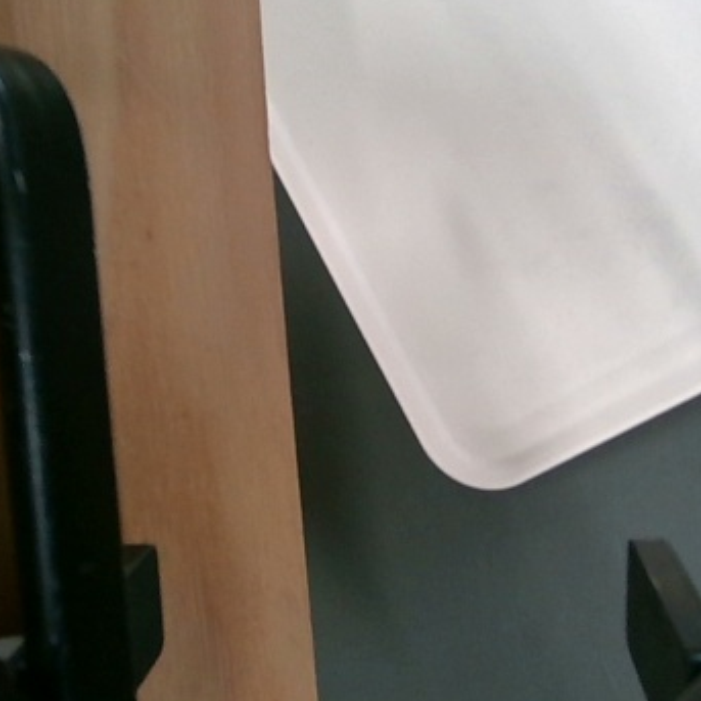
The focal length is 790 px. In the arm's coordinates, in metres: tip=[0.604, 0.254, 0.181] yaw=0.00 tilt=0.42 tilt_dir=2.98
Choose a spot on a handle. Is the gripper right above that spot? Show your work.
Handle: pixel (39, 366)
Going straight down, the gripper lands at: (606, 377)
Error right in the picture: about -0.018 m
Error up in the picture: about 0.046 m
Picture right, in the arm's axes = (cos(yaw), sin(yaw)) = (cos(0.00), sin(0.00)) = (1.000, 0.000)
Picture up, in the arm's axes = (-sin(yaw), cos(yaw)) = (0.000, 1.000)
Move = error right * picture right + error up * picture up = -0.018 * (1.000, 0.000) + 0.046 * (0.000, 1.000) = (-0.018, 0.046) m
New position = tip + move = (0.604, 0.254) + (-0.018, 0.046) = (0.586, 0.300) m
Length of the move = sqrt((-0.018)^2 + 0.046^2) = 0.049 m
Lined up (within 0.02 m)? 0.049 >= 0.02, so no
